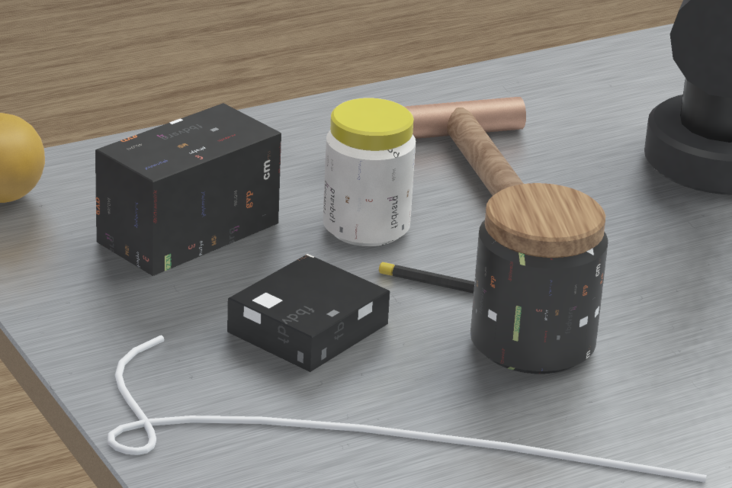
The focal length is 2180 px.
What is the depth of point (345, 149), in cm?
155.7
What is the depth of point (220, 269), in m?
1.554
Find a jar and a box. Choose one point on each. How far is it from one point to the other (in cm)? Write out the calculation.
Jar: pixel (539, 278), depth ≈ 141.1 cm
Box: pixel (308, 312), depth ≈ 145.4 cm
Offset in the image plane ≈ 15.3 cm
Depth offset = 145.4 - 141.1 = 4.3 cm
Distance = √(offset in the image plane² + depth offset²) = √(15.3² + 4.3²) = 15.9 cm
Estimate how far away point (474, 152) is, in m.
1.689
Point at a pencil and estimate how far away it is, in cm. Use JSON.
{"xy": [426, 277], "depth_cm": 154.6}
